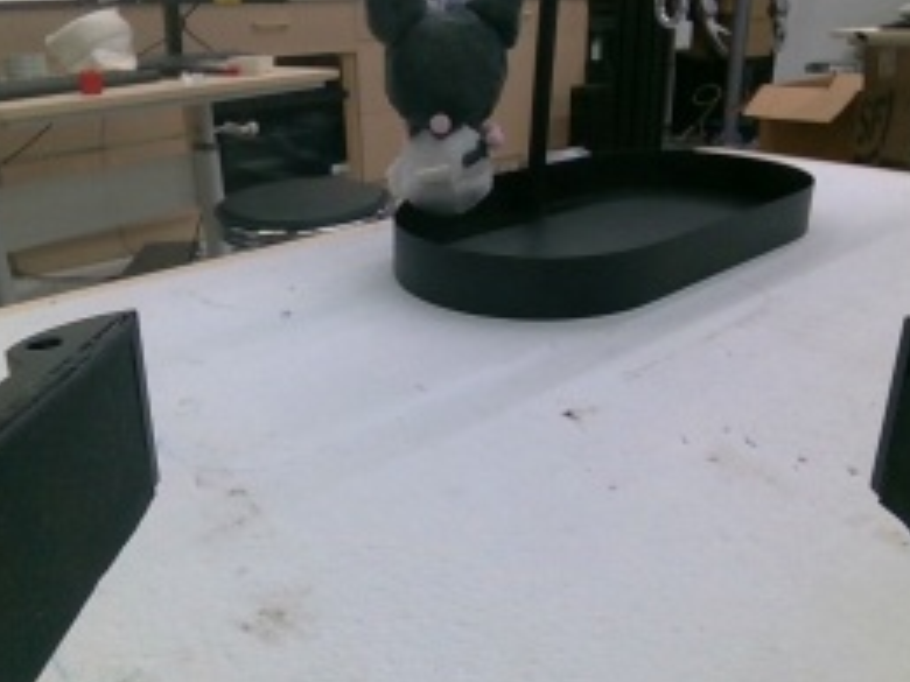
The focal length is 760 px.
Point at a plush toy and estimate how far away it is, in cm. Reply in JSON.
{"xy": [449, 40], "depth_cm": 37.0}
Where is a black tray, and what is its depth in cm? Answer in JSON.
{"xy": [582, 218], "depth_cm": 48.9}
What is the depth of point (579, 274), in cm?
33.4
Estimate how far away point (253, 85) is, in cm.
152.0
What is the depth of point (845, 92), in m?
2.134
